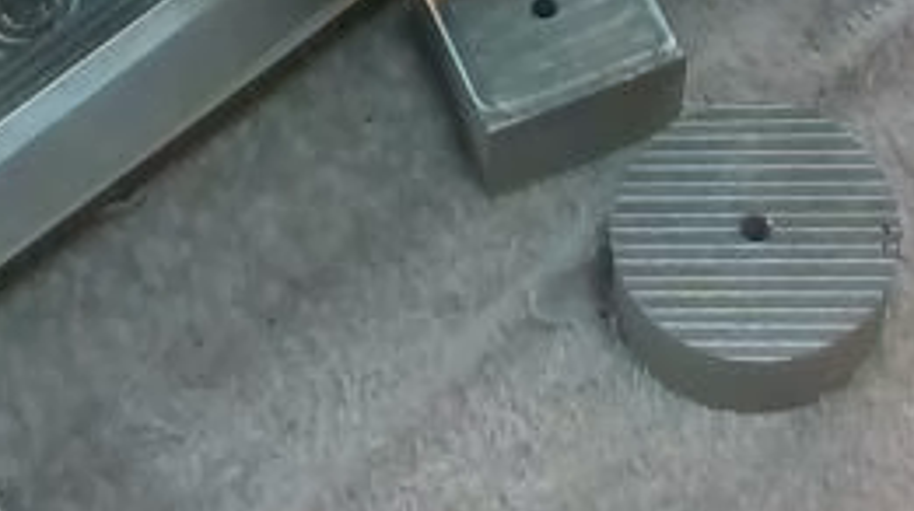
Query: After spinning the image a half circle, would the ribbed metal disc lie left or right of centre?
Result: Left.
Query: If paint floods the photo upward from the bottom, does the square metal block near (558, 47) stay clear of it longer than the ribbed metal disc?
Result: Yes.
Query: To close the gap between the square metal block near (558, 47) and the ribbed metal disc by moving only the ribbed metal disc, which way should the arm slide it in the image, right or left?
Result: Left.
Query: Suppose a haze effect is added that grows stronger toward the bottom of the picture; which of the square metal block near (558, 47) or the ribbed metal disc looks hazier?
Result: The ribbed metal disc.
